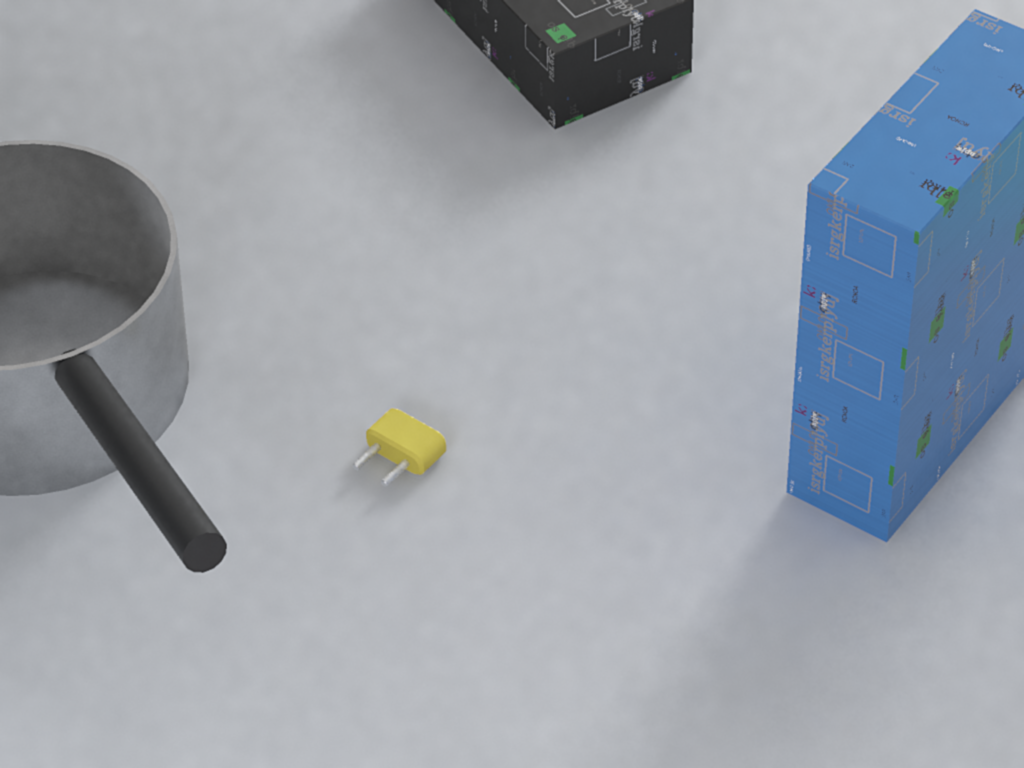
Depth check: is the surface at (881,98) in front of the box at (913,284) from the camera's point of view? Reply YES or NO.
NO
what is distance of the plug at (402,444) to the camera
5.2 ft
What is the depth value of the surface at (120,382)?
5.1 ft
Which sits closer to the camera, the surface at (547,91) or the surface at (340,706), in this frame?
The surface at (340,706)
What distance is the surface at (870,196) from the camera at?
4.7 ft
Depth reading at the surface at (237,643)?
5.0 ft
